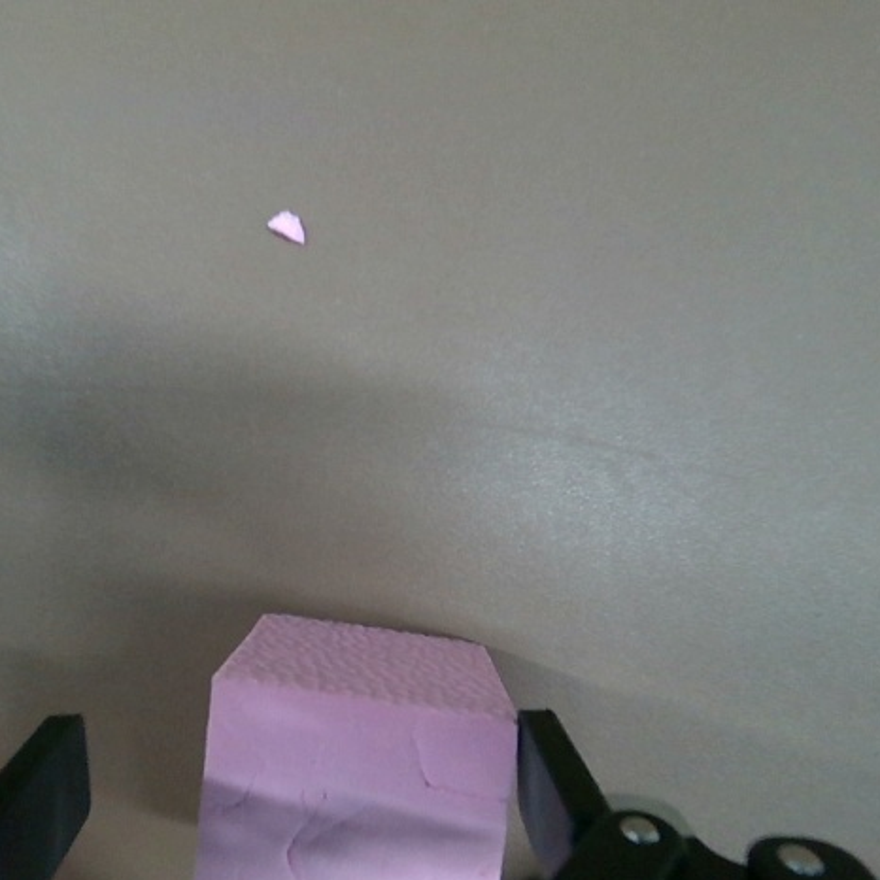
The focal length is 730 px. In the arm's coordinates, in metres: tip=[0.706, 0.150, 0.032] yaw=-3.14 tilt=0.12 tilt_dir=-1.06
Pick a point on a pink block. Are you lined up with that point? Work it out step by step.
Pink block: at (357, 756)
Going straight down, the gripper lands at: (304, 722)
Error right in the image ≈ 0.014 m
Error up in the image ≈ 0.005 m, after correcting for the viewing angle (in raw pixels, the point is below the landing spot)
Image right, in the arm's axes = (cos(yaw), sin(yaw)) = (cos(-3.14), sin(-3.14)) = (-1.000, -0.002)
Image up, in the arm's axes = (-sin(yaw), cos(yaw)) = (0.002, -1.000)
Move = error right × image right + error up × image up = 0.014 × (-1.000, -0.002) + 0.005 × (0.002, -1.000) = (-0.014, -0.005) m
Target = tip + move = (0.706, 0.150) + (-0.014, -0.005) = (0.692, 0.145) m
Distance to move = √((-0.014)² + (-0.005)²) = 0.015 m
Lined up (within 0.02 m)? 0.015 < 0.02, so yes
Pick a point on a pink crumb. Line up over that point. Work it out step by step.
Pink crumb: at (286, 227)
Going straight down, the gripper lands at: (304, 722)
Error right in the image ≈ -0.007 m
Error up in the image ≈ 0.122 m
Image right, in the arm's axes = (cos(yaw), sin(yaw)) = (cos(-3.14), sin(-3.14)) = (-1.000, -0.002)
Image up, in the arm's axes = (-sin(yaw), cos(yaw)) = (0.002, -1.000)
Move = error right × image right + error up × image up = -0.007 × (-1.000, -0.002) + 0.122 × (0.002, -1.000) = (0.007, -0.122) m
Target = tip + move = (0.706, 0.150) + (0.007, -0.122) = (0.713, 0.028) m
Distance to move = √(0.007² + (-0.122)²) = 0.122 m
Lined up before moving (within 0.02 m)? 0.122 ≥ 0.02, so no
